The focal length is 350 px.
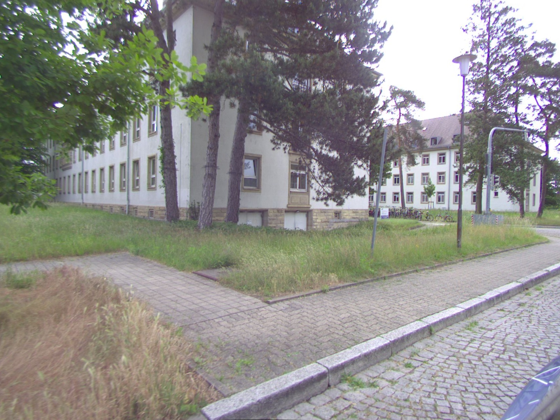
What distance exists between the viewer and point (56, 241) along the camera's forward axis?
8327 millimetres

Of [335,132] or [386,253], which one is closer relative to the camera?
[386,253]

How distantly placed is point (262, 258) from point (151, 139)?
60.1 feet

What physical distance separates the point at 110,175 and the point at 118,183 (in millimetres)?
2956

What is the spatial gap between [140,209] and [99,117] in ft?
69.0

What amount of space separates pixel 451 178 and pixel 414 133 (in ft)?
39.6

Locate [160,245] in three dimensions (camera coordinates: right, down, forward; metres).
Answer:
(-3.12, 0.88, 8.91)

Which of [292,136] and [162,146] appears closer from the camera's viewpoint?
[162,146]

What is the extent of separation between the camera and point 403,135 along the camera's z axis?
199 feet

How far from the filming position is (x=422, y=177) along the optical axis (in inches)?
2657

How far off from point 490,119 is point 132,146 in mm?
33402

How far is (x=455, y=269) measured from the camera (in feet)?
25.4

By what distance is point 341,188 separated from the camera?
50.5ft

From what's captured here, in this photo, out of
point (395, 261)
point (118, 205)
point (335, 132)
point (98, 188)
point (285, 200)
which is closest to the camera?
point (395, 261)

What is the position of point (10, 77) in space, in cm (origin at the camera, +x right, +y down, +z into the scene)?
(-220, -104, 272)

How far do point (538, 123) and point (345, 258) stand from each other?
39502mm

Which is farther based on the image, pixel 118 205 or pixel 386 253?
pixel 118 205

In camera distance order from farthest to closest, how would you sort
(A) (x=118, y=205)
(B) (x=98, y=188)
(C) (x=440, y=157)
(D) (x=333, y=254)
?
(C) (x=440, y=157), (B) (x=98, y=188), (A) (x=118, y=205), (D) (x=333, y=254)

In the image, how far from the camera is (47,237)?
1000 centimetres

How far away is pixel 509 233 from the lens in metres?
14.1

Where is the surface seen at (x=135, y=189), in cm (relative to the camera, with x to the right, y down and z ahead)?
(-1035, -141, 2437)

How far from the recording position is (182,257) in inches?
287

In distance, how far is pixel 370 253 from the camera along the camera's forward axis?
7.53 meters
